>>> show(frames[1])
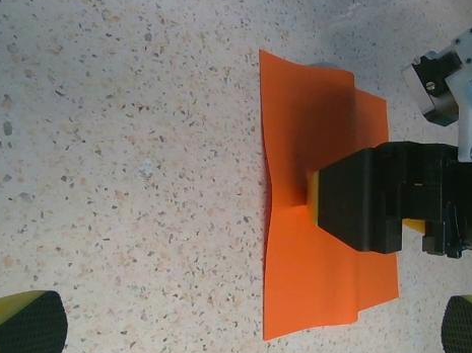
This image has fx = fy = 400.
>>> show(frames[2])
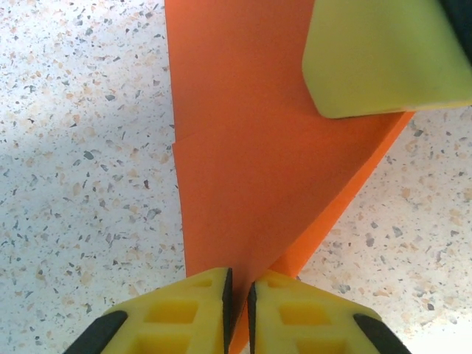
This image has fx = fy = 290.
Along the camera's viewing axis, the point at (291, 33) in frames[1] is 29.1 cm out.
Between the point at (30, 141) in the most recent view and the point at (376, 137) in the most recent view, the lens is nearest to the point at (376, 137) in the most recent view.
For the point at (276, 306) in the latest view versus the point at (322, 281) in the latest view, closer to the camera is the point at (276, 306) in the latest view.
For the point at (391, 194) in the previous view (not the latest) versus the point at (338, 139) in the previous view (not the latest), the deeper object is the point at (338, 139) in the previous view (not the latest).
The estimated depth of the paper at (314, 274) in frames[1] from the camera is 28.3 cm.
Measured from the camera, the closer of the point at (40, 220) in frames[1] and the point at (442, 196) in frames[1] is the point at (40, 220) in frames[1].
